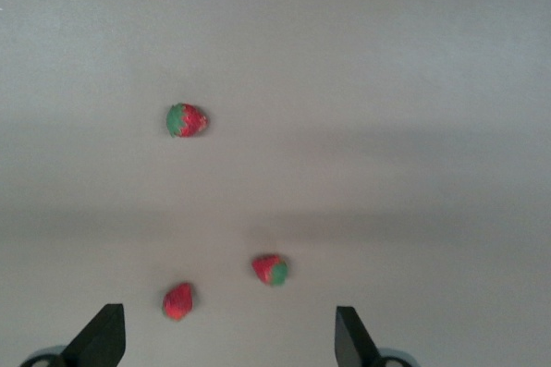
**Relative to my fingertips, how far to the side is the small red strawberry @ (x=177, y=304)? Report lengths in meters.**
0.070 left

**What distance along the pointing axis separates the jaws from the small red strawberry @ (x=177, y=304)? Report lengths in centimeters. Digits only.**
19.7

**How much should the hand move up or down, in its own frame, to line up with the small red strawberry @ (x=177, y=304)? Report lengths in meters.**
0.089 down

